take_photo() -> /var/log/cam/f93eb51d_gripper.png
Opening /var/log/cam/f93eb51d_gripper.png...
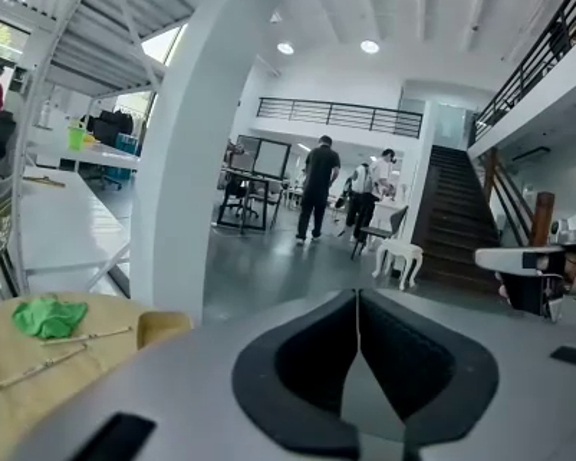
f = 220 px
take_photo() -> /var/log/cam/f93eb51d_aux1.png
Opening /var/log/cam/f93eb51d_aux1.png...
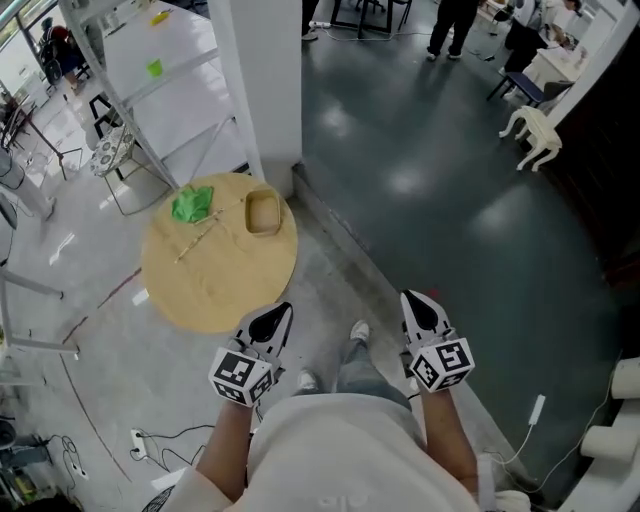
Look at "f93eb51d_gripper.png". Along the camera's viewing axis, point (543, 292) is 15 cm out.
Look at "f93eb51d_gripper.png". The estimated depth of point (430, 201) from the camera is 198 cm.
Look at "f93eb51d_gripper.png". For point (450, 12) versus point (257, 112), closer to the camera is point (450, 12).
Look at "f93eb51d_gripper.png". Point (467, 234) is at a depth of 248 cm.
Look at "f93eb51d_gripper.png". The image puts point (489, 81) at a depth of 371 cm.
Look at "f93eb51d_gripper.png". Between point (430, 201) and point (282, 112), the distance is 708 cm.
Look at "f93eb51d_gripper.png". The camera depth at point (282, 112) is 746 cm.
